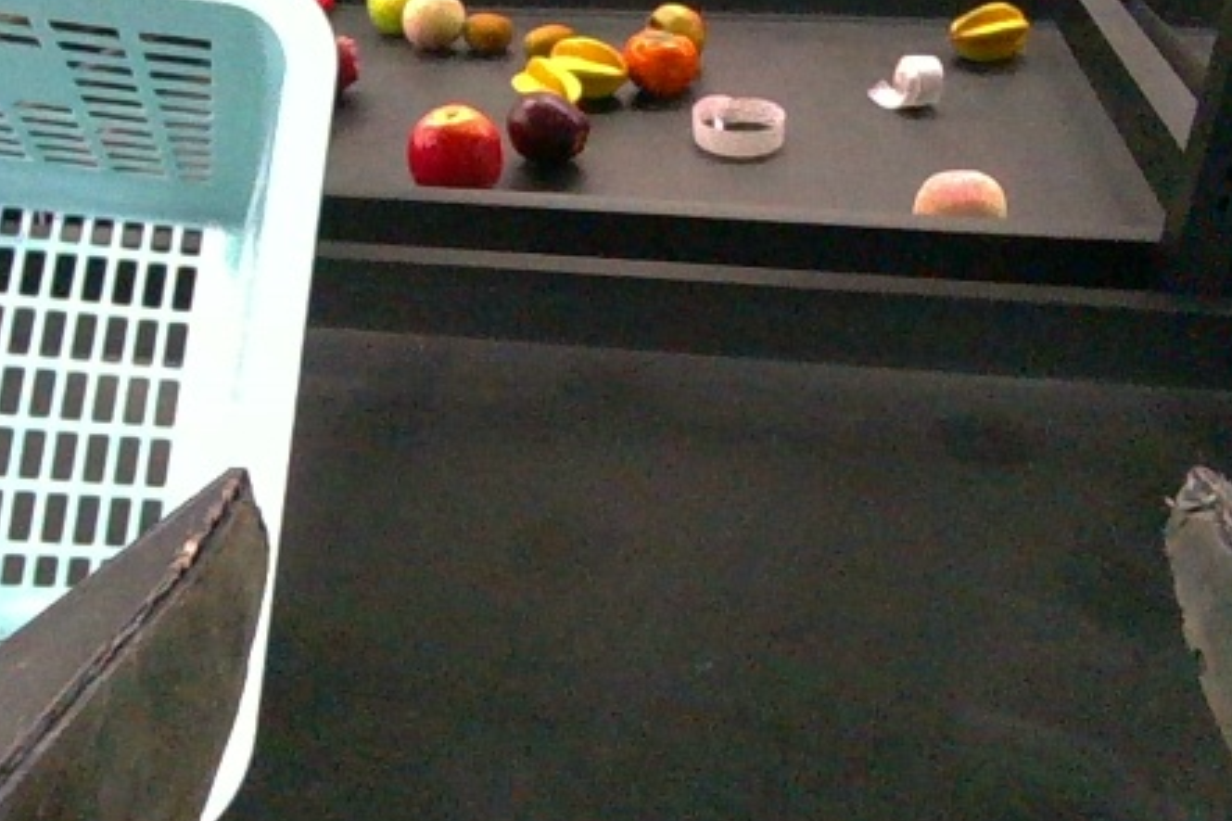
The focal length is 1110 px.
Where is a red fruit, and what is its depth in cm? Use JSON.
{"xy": [454, 143], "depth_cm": 109.2}
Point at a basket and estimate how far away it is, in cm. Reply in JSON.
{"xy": [18, 162], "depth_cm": 45.2}
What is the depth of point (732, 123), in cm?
120.7
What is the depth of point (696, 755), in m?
0.568
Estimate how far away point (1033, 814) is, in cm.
53.8
